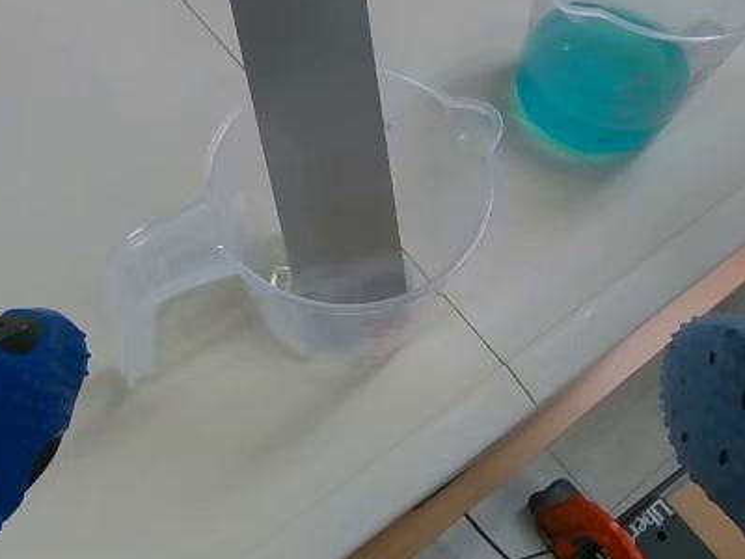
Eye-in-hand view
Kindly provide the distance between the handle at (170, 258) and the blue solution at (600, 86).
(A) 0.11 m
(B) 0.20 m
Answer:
(B)
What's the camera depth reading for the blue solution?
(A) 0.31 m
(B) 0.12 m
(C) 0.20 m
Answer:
(A)
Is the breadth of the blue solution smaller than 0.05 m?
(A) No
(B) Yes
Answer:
(A)
